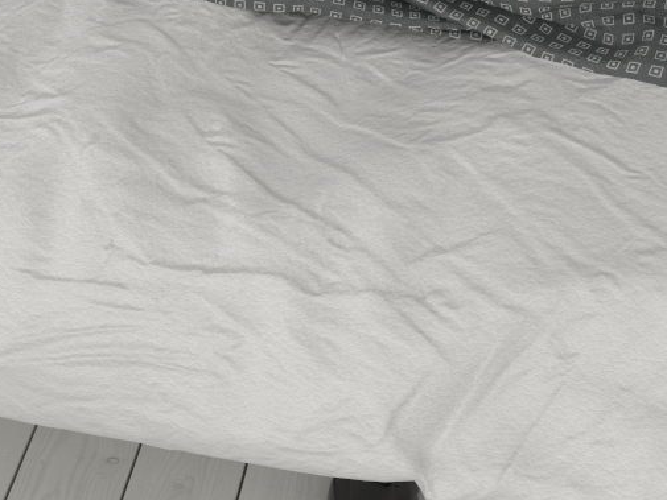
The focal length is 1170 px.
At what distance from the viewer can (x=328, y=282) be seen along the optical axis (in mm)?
1125

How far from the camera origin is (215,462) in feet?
5.03

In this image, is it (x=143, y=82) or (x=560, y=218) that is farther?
(x=143, y=82)

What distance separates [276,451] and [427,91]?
42 centimetres

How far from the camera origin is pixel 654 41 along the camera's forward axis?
1.27 m

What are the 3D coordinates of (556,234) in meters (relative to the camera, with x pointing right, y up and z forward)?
(0.21, 0.02, 1.14)

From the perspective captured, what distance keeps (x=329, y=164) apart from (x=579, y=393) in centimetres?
33

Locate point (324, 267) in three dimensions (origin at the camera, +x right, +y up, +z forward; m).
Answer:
(-0.01, -0.02, 1.13)

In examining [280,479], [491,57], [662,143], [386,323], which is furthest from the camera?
[280,479]

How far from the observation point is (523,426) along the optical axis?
3.71ft

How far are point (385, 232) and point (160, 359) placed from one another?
9.8 inches

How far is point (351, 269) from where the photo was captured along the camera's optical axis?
1126 millimetres

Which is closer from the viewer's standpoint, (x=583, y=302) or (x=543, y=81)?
(x=583, y=302)

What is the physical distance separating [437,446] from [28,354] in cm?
41

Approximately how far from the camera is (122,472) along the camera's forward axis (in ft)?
4.96

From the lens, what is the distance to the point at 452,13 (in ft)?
4.29

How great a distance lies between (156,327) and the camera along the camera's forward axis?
3.65ft

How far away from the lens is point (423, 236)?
1.15 meters

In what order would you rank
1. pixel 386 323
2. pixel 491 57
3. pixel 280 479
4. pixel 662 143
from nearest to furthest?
pixel 386 323, pixel 662 143, pixel 491 57, pixel 280 479

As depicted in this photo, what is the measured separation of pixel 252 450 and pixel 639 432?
1.18ft

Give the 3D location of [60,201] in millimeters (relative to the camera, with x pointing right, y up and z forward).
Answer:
(-273, 49, 1152)

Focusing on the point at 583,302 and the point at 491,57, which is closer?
the point at 583,302
